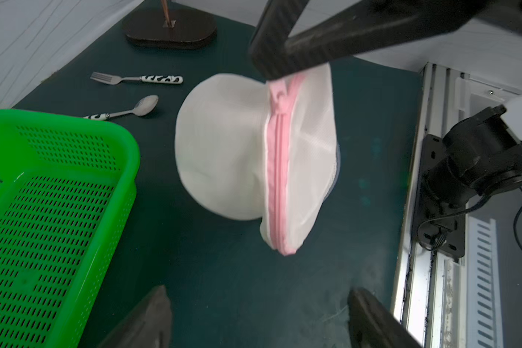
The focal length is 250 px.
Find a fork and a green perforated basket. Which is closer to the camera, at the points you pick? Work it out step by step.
Fork: pixel (105, 78), depth ≈ 51.1 cm
Green perforated basket: pixel (23, 188), depth ≈ 38.3 cm
Compare the depths: 38.3 < 51.1
Answer: green perforated basket
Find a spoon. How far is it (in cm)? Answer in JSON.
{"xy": [144, 107], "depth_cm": 46.3}
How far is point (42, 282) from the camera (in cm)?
32.0
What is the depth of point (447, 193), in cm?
36.8
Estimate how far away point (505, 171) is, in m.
0.283
